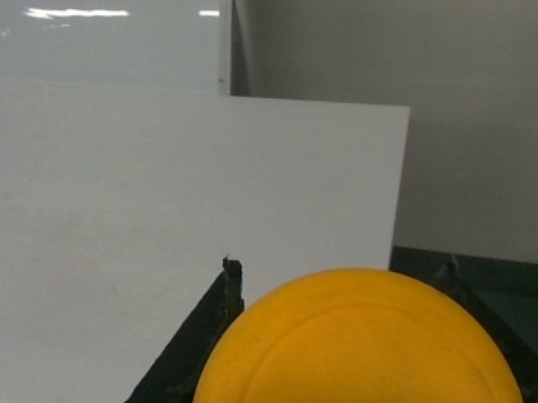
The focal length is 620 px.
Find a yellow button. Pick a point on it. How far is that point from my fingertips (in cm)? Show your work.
Where the fingertips would meet: at (332, 293), depth ~ 10.1 cm
Yellow button: at (354, 389), depth ~ 6.6 cm
Forward = object depth - fingertip depth = 6.6 - 10.1 = -3.5 cm
Right of the fingertips ~ -0.1 cm
Down from the fingertips ~ 0.2 cm
Straight-line distance = sqrt(forward**2 + right**2 + down**2) = sqrt((-3.5)**2 + (-0.1)**2 + 0.2**2) = 3.5 cm
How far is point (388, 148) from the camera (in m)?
0.734
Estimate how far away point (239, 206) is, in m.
0.672
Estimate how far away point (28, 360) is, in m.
0.531
